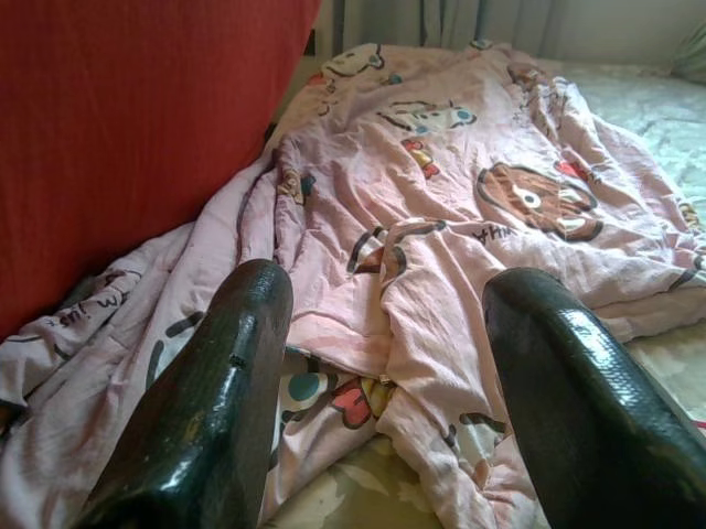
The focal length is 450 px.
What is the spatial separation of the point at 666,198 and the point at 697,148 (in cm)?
34.3

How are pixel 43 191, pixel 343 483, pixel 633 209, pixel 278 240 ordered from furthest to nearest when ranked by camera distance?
1. pixel 633 209
2. pixel 278 240
3. pixel 343 483
4. pixel 43 191

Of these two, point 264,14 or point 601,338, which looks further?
point 264,14

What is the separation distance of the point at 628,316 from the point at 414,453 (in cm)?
33.1

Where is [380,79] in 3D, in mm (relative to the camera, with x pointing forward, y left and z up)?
(1062, -67, 442)

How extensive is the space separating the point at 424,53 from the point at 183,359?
129.2 cm

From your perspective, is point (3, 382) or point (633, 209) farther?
point (633, 209)

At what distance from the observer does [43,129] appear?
299 millimetres

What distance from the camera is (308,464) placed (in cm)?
36.9

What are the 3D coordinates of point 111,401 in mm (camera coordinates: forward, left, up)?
(360, 197, -114)

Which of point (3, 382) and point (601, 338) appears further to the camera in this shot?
point (3, 382)

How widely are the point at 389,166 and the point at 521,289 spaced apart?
2.335 feet

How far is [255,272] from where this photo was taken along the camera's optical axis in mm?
95

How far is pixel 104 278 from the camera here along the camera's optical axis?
17.62 inches

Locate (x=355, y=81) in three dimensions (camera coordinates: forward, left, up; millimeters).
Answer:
(1072, -8, 444)

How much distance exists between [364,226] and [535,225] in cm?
26.3

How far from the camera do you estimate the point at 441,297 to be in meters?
0.450

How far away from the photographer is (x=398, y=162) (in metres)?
0.789

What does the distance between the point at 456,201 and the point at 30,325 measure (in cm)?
57.7

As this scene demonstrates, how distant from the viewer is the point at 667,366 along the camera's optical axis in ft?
1.623

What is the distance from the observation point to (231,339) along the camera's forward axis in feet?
0.224

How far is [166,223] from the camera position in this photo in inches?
21.54

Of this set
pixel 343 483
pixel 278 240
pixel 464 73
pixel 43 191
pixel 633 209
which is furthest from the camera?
pixel 464 73
